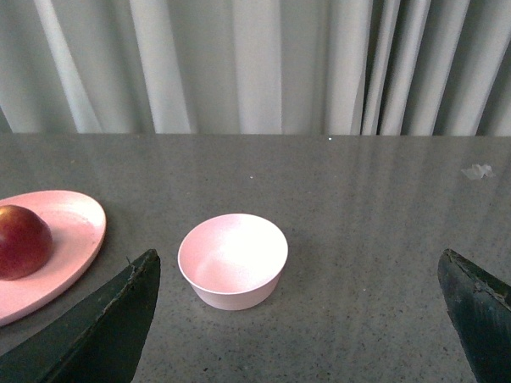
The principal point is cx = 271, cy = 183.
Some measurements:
- What is the 3D position of the apple relative to the camera, given as x, y, z in mm with axes x right, y down, z forward?
= (-277, 58, 377)
